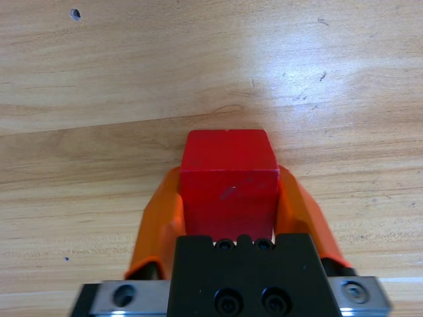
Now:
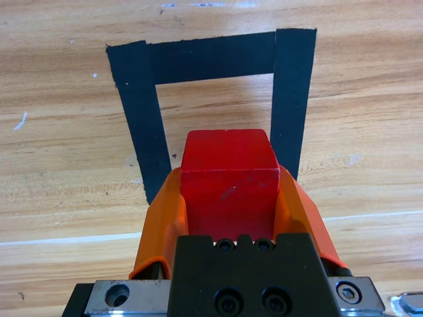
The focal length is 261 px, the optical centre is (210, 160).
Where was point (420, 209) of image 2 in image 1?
out of view
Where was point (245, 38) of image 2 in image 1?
out of view
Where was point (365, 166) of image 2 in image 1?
out of view
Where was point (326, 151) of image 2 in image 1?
out of view
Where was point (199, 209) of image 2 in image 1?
moved
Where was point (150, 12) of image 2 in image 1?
out of view
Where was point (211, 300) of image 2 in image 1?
on the gripper
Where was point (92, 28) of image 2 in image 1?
out of view
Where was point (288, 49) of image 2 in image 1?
out of view
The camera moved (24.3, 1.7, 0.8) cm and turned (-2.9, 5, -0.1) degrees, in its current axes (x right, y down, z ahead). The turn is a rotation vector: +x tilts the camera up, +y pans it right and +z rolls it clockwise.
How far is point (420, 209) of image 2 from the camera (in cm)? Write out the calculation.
Match in image 1: out of view, so can't triangulate
Depth: about 19.3 cm
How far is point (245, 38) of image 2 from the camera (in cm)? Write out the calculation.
Match in image 1: out of view, so can't triangulate
Depth: about 12.6 cm
